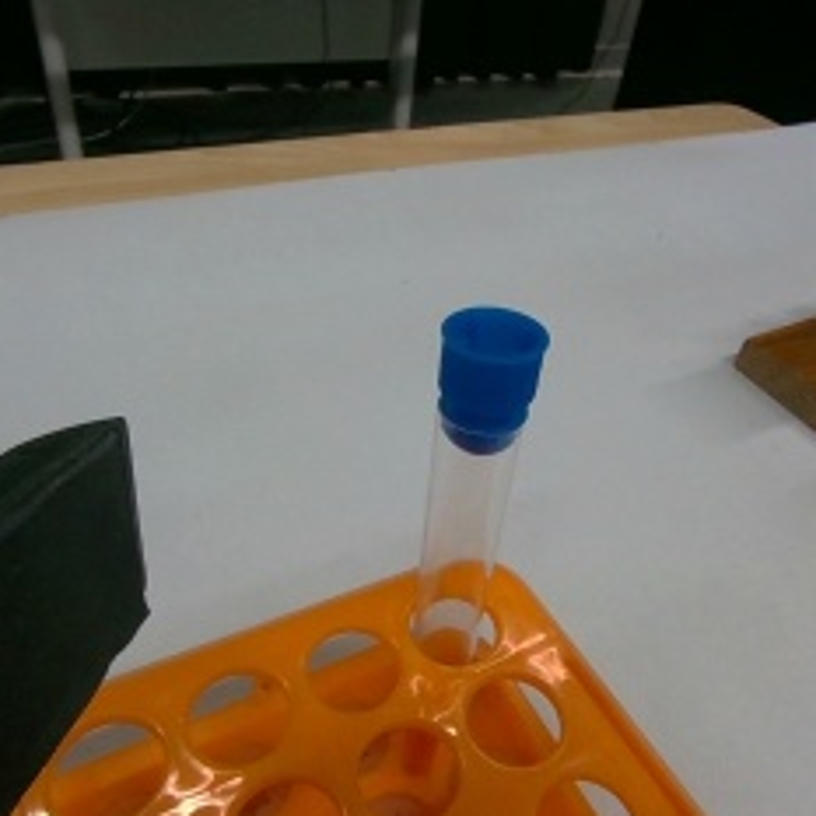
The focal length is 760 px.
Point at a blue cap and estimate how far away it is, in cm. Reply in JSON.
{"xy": [495, 341], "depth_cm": 11.8}
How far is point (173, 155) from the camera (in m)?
0.458
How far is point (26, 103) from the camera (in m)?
1.913
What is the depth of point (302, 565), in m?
0.223
